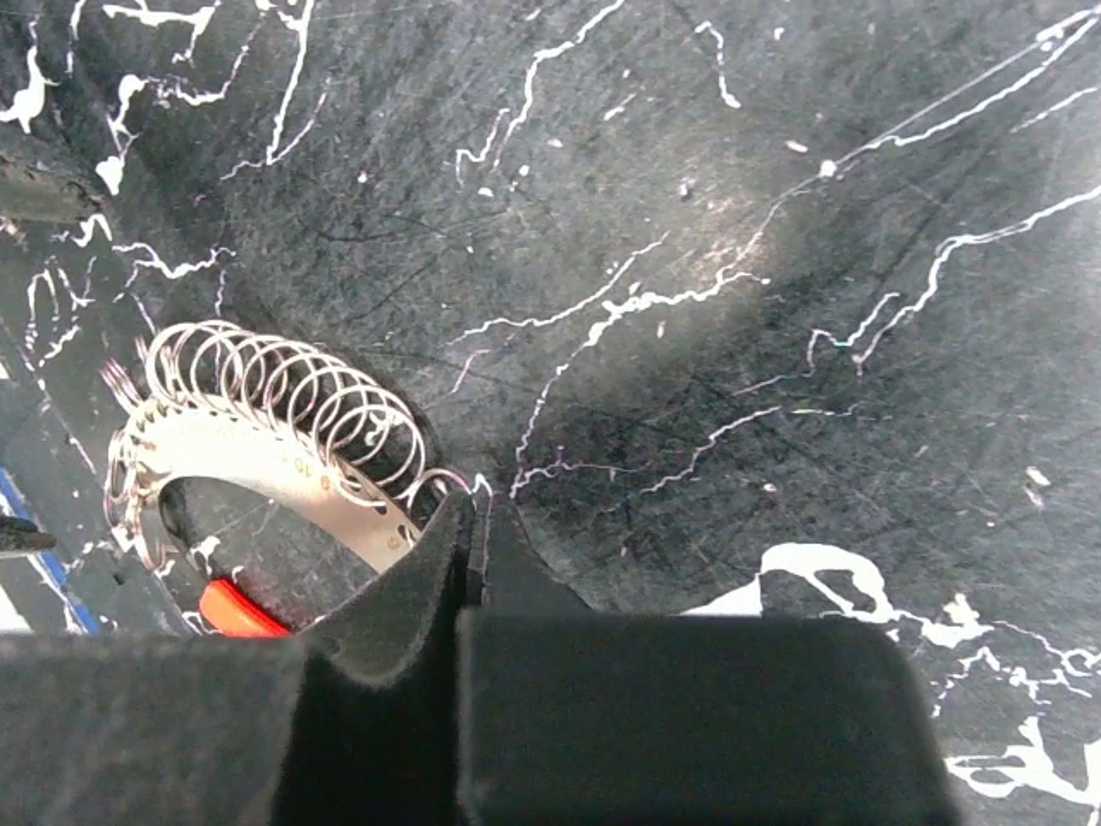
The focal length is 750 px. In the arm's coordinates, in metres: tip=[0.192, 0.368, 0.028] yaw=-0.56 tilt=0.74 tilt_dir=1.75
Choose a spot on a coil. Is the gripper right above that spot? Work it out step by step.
Coil: pixel (258, 386)
Going straight down, the gripper lands at: (508, 486)
Gap right in the image ≈ -0.070 m
Gap up in the image ≈ 0.013 m
Image right, in the arm's axes = (cos(yaw), sin(yaw)) = (cos(-0.56), sin(-0.56)) = (0.847, -0.531)
Image up, in the arm's axes = (-sin(yaw), cos(yaw)) = (0.531, 0.847)
Move = gap right × image right + gap up × image up = -0.070 × (0.847, -0.531) + 0.013 × (0.531, 0.847) = (-0.052, 0.048) m
New position = tip + move = (0.192, 0.368) + (-0.052, 0.048) = (0.140, 0.416) m
Length of the move = √((-0.052)² + 0.048²) = 0.071 m
Lined up (within 0.02 m)? 0.071 ≥ 0.02, so no
